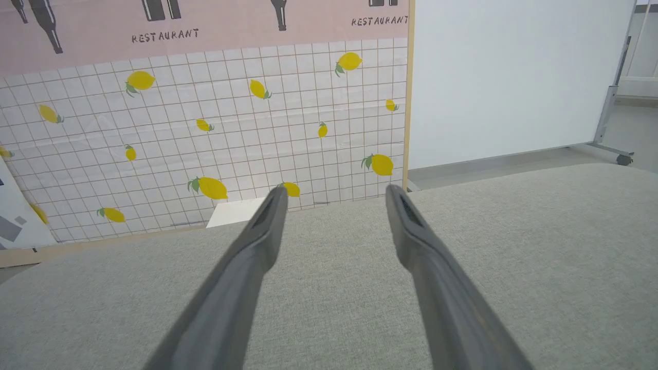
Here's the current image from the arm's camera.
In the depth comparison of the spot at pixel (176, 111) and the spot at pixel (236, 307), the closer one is the spot at pixel (236, 307).
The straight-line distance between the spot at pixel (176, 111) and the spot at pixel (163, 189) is 27.2 centimeters.
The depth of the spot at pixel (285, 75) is 73.9 centimeters.
